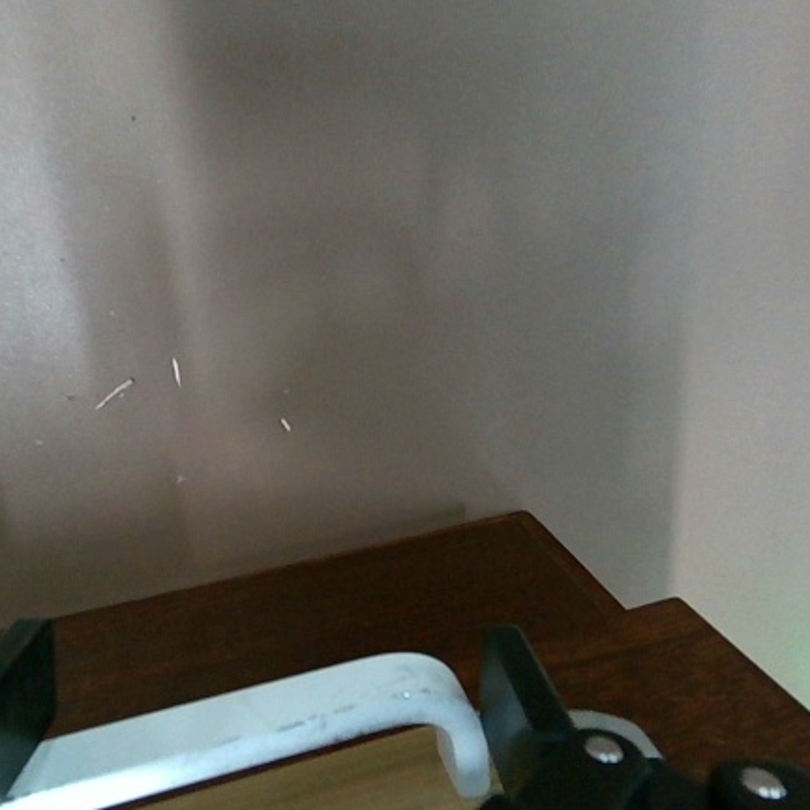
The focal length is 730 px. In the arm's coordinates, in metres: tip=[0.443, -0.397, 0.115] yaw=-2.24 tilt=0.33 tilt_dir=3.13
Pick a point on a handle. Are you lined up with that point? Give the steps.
Handle: pixel (270, 735)
Going straight down, the gripper lands at: (267, 642)
Error right in the picture: about -0.005 m
Error up in the picture: about 0.004 m
Picture right, in the arm's axes = (cos(yaw), sin(yaw)) = (cos(-2.24), sin(-2.24)) = (-0.620, -0.784)
Picture up, in the arm's axes = (-sin(yaw), cos(yaw)) = (0.784, -0.620)
Move = error right * picture right + error up * picture up = -0.005 * (-0.620, -0.784) + 0.004 * (0.784, -0.620) = (0.006, 0.001) m
Target = tip + move = (0.443, -0.397) + (0.006, 0.001) = (0.449, -0.396) m
Distance to move = sqrt(0.006^2 + 0.001^2) = 0.006 m
Lined up (within 0.02 m)? 0.006 < 0.02, so yes
